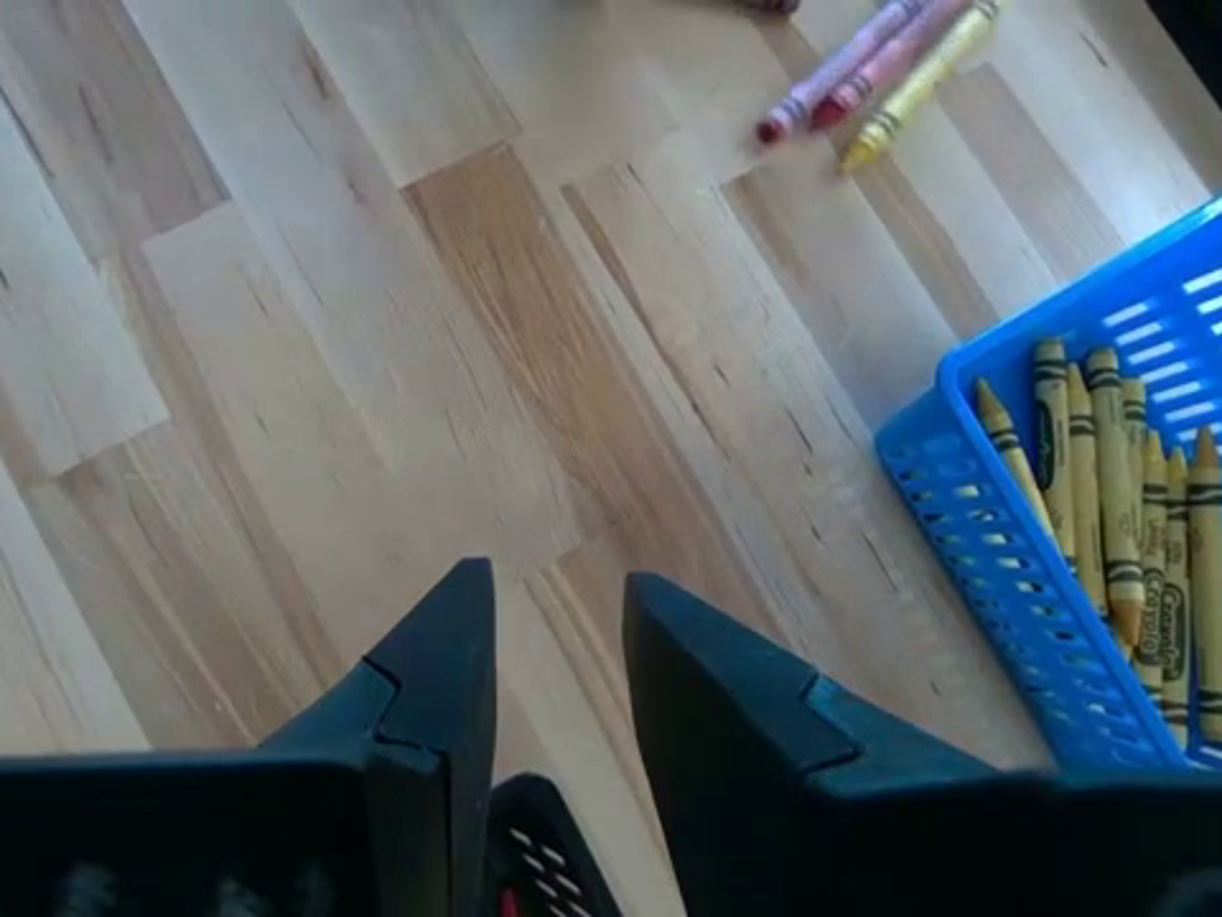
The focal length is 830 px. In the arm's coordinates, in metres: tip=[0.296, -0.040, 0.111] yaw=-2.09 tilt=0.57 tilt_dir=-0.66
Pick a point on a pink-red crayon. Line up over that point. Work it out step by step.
Pink-red crayon: at (897, 54)
Spot straight below the gripper: (499, 613)
Offset right in the image ≈ 0.135 m
Offset up in the image ≈ 0.187 m
Image right, in the arm's axes = (cos(yaw), sin(yaw)) = (cos(-2.09), sin(-2.09)) = (-0.496, -0.868)
Image up, in the arm's axes = (-sin(yaw), cos(yaw)) = (0.868, -0.496)
Move = offset right × image right + offset up × image up = 0.135 × (-0.496, -0.868) + 0.187 × (0.868, -0.496) = (0.095, -0.210) m
Goal = tip + move = (0.296, -0.040) + (0.095, -0.210) = (0.391, -0.250) m
Length of the move = √(0.095² + (-0.210)²) = 0.230 m
Already lined up (within 0.02 m)? 0.230 ≥ 0.02, so no
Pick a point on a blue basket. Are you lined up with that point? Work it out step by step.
Blue basket: at (1190, 304)
Spot straight below the gripper: (499, 613)
Offset right in the image ≈ 0.198 m
Offset up in the image ≈ 0.088 m
Image right, in the arm's axes = (cos(yaw), sin(yaw)) = (cos(-2.09), sin(-2.09)) = (-0.496, -0.868)
Image up, in the arm's axes = (-sin(yaw), cos(yaw)) = (0.868, -0.496)
Move = offset right × image right + offset up × image up = 0.198 × (-0.496, -0.868) + 0.088 × (0.868, -0.496) = (-0.022, -0.216) m
Goal = tip + move = (0.296, -0.040) + (-0.022, -0.216) = (0.274, -0.256) m
Length of the move = √((-0.022)² + (-0.216)²) = 0.217 m
Lined up (within 0.02 m)? 0.217 ≥ 0.02, so no
